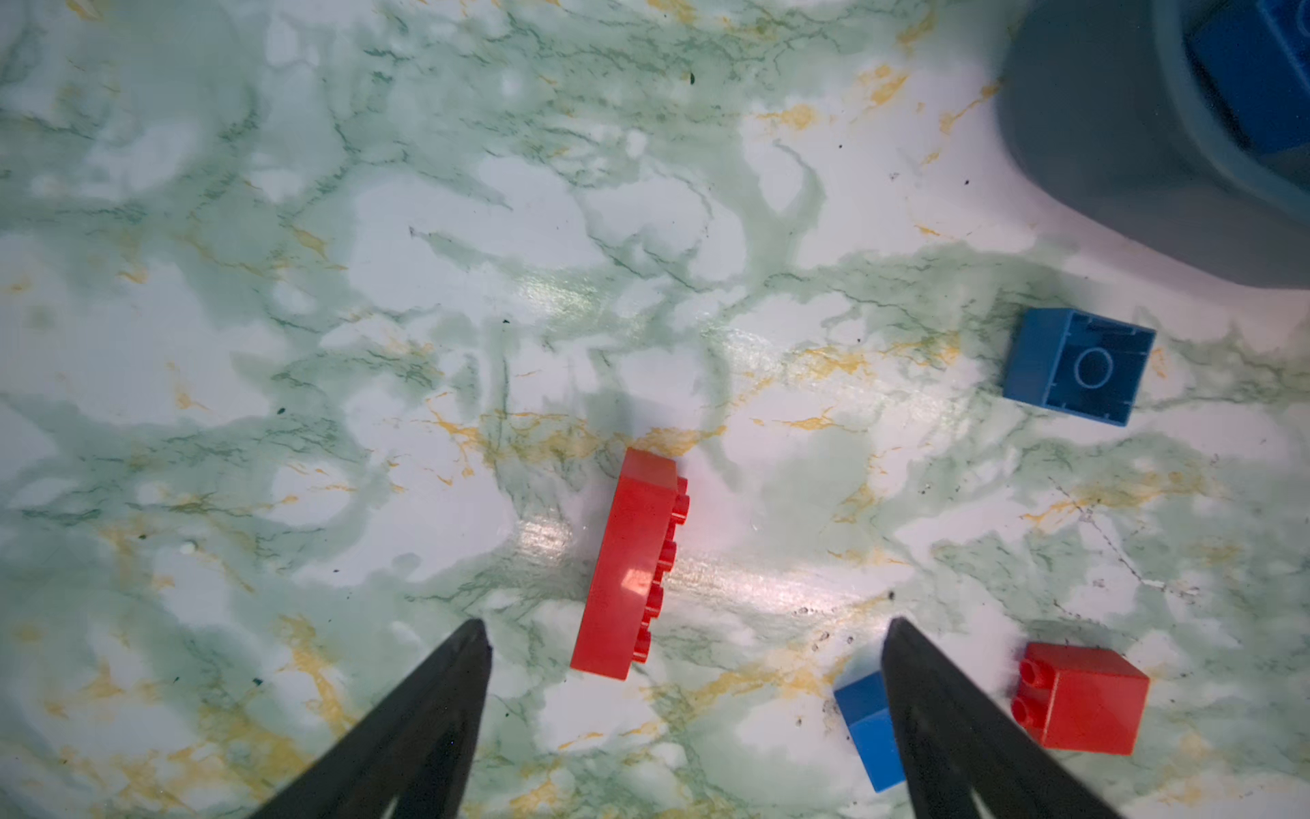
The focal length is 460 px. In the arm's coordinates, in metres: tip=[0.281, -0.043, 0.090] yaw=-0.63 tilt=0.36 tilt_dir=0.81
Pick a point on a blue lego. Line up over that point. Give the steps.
Blue lego: pixel (1080, 353)
Spot straight below the gripper: (669, 530)
Gap right in the picture ~ 0.139 m
Gap up in the picture ~ 0.052 m
Picture right, in the arm's axes = (cos(yaw), sin(yaw)) = (cos(-0.63), sin(-0.63)) = (0.808, -0.589)
Picture up, in the arm's axes = (-sin(yaw), cos(yaw)) = (0.589, 0.808)
Move = gap right * picture right + gap up * picture up = 0.139 * (0.808, -0.589) + 0.052 * (0.589, 0.808) = (0.143, -0.040) m
New position = tip + move = (0.281, -0.043) + (0.143, -0.040) = (0.424, -0.083) m
Length of the move = sqrt(0.143**2 + (-0.040)**2) = 0.148 m
Lined up already (within 0.02 m)? 0.148 >= 0.02, so no
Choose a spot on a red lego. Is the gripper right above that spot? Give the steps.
Red lego: pixel (1080, 697)
Spot straight below the gripper: (669, 530)
Gap right in the picture ~ 0.159 m
Gap up in the picture ~ -0.074 m
Picture right, in the arm's axes = (cos(yaw), sin(yaw)) = (cos(-0.63), sin(-0.63)) = (0.808, -0.589)
Picture up, in the arm's axes = (-sin(yaw), cos(yaw)) = (0.589, 0.808)
Move = gap right * picture right + gap up * picture up = 0.159 * (0.808, -0.589) + (-0.074) * (0.589, 0.808) = (0.085, -0.153) m
New position = tip + move = (0.281, -0.043) + (0.085, -0.153) = (0.366, -0.196) m
Length of the move = sqrt(0.085**2 + (-0.153)**2) = 0.175 m
Lined up (within 0.02 m)? 0.175 >= 0.02, so no
